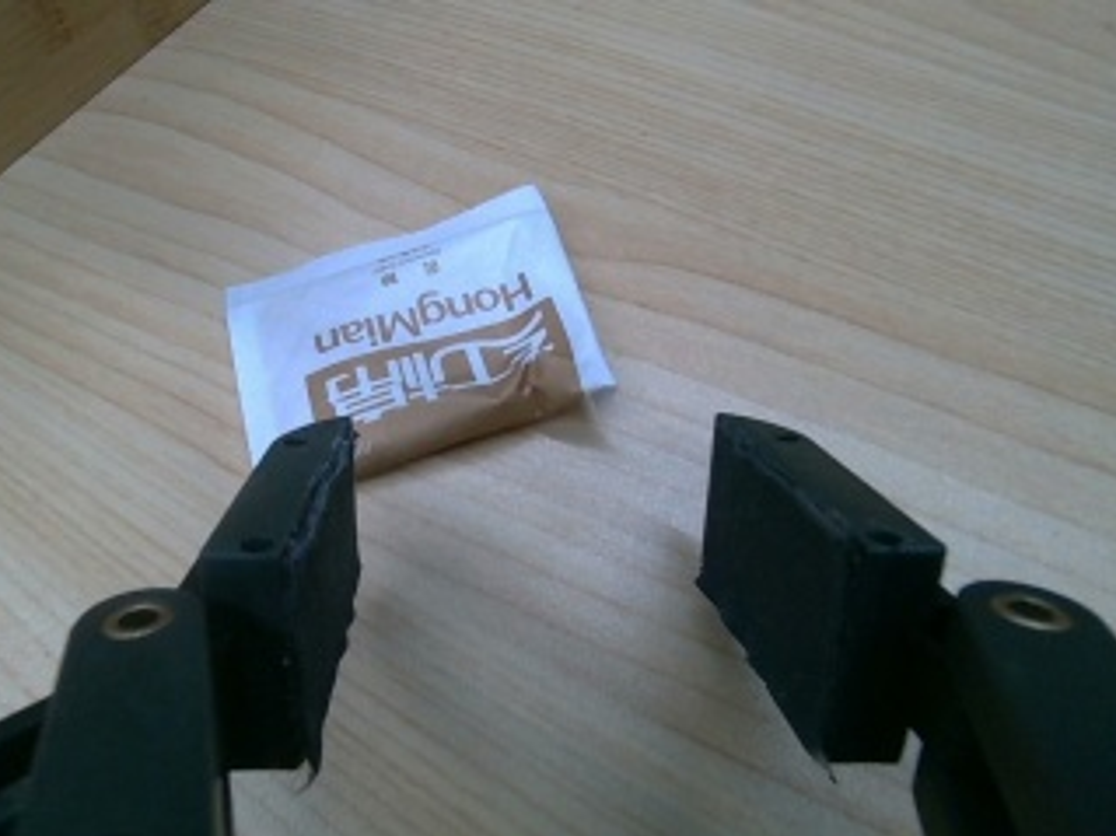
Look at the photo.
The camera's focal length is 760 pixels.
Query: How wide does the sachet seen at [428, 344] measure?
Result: Maybe 6.0 centimeters.
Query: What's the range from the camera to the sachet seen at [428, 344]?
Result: About 12.7 centimeters from the camera.
